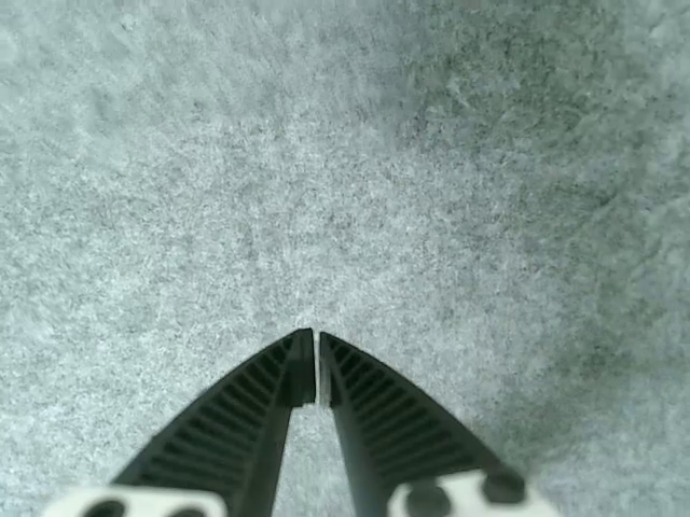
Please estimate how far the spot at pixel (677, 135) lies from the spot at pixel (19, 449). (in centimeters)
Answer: They're about 35 cm apart.
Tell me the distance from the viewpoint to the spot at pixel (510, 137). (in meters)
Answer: About 0.21 m from the camera.
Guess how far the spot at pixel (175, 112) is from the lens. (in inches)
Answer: Somewhere near 8 in.
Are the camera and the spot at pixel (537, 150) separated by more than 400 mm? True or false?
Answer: false
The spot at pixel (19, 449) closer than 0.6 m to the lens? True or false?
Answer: true
